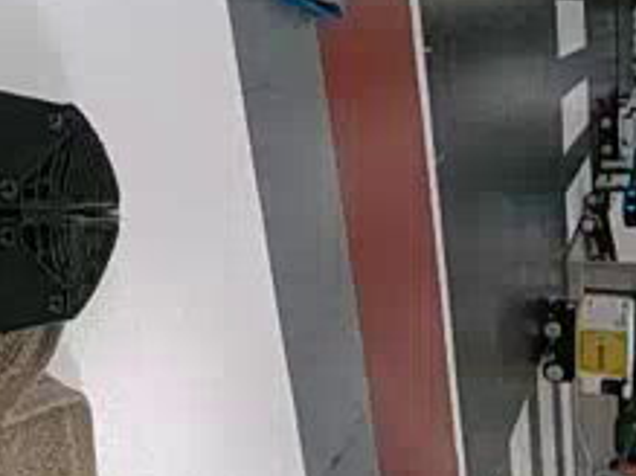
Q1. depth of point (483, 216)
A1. In this image, the depth of point (483, 216) is roughly 3707 mm.

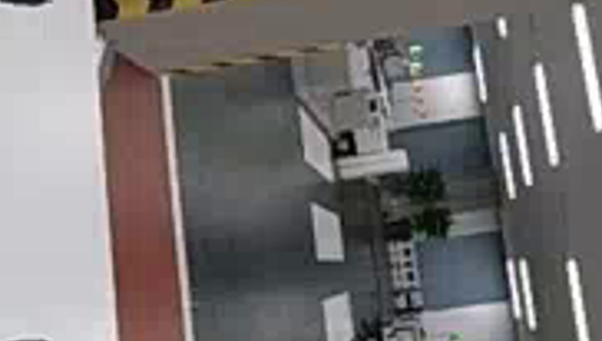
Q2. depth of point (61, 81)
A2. In this image, the depth of point (61, 81) is roughly 560 mm.

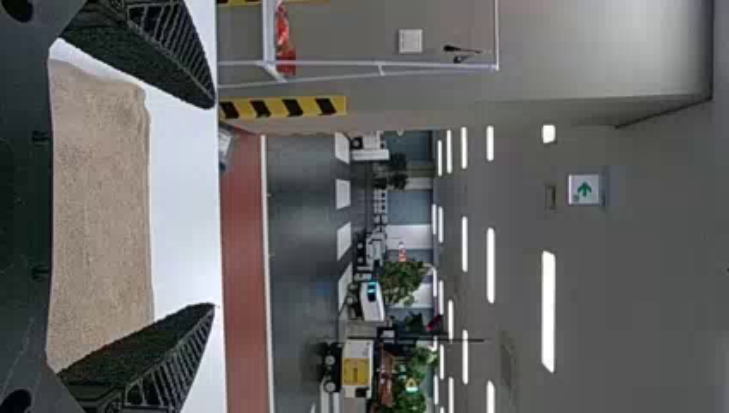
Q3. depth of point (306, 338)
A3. In this image, the depth of point (306, 338) is roughly 4411 mm.

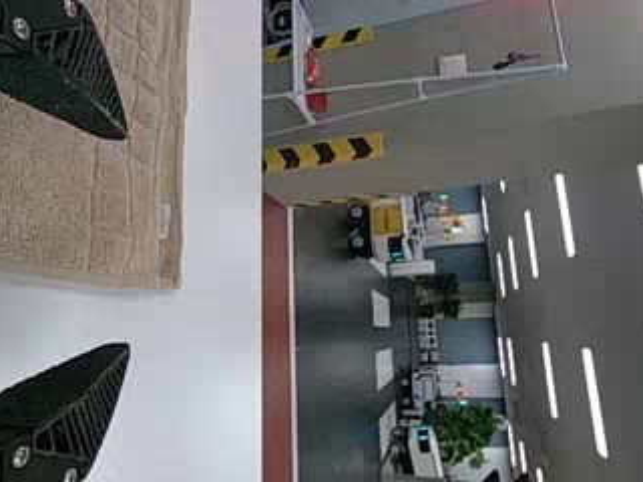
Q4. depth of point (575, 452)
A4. In this image, the depth of point (575, 452) is roughly 6518 mm.

